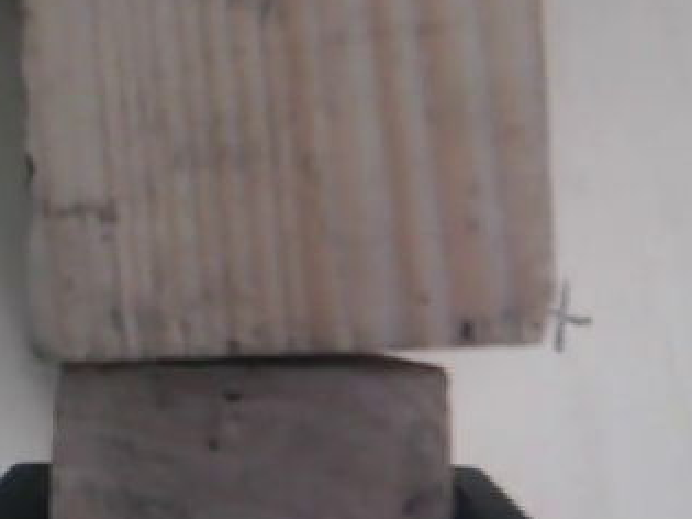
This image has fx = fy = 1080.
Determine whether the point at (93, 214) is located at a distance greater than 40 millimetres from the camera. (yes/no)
yes

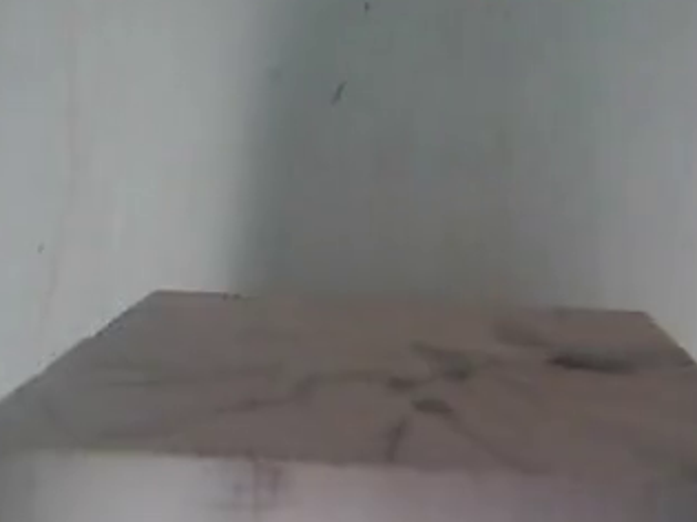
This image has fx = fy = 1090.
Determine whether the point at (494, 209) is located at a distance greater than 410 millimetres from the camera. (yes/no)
no

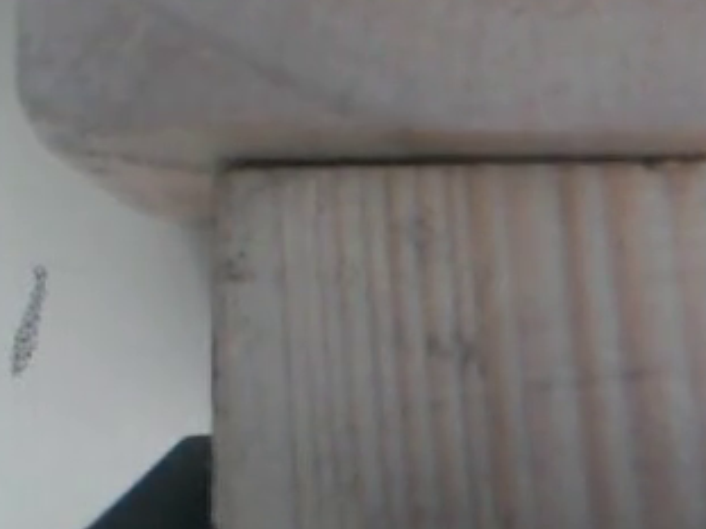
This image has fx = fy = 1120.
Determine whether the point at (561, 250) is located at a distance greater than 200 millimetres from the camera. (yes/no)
no

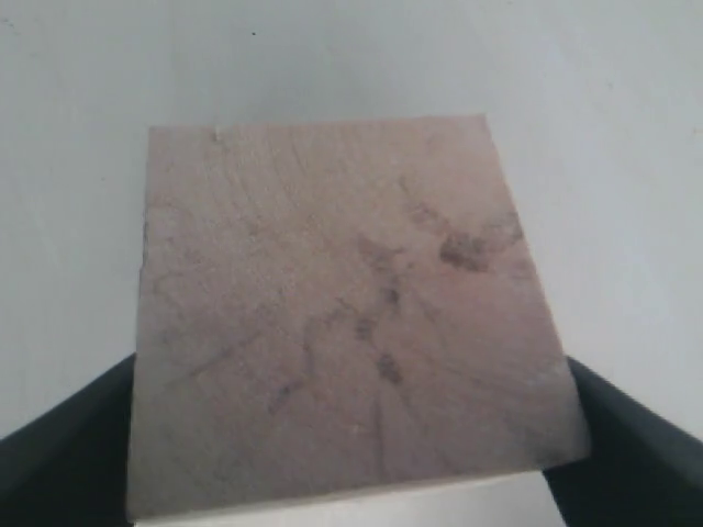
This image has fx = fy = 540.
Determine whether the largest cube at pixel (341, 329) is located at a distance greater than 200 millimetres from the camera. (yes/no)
no

